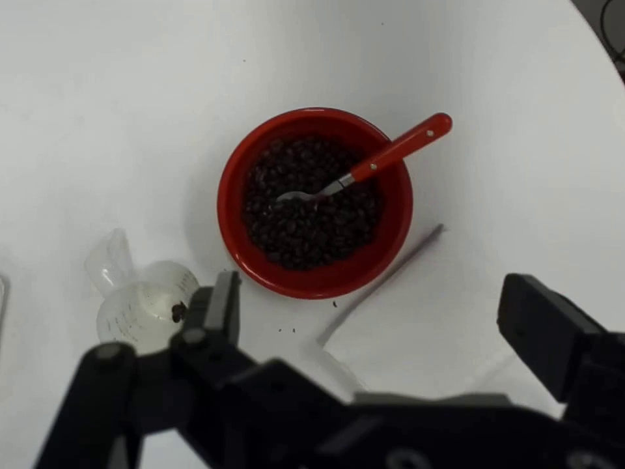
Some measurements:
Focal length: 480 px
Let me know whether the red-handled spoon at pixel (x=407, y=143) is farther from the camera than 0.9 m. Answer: No.
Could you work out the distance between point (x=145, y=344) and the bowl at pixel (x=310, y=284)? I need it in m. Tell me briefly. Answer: Straight-line distance, point (x=145, y=344) to the bowl at pixel (x=310, y=284): 0.189 m.
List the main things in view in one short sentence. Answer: In view are a red bowl of dark beans, a spoon with a red handle, a clear container with markings, a white surface and parts of a black gripper.
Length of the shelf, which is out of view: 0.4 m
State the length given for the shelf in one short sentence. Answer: The shelf's given length is 0.4 m.
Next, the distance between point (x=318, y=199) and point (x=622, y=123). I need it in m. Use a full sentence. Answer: The estimated distance from point (x=622, y=123) to point (x=318, y=199) is 0.283 m.
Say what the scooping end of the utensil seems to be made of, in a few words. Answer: Shiny metal.
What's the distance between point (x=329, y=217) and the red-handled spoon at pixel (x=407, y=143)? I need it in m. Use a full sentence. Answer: The distance from point (x=329, y=217) to the red-handled spoon at pixel (x=407, y=143) is 0.104 m.
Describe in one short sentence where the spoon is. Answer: The spoon is in the red bowl, resting on the dark beans.
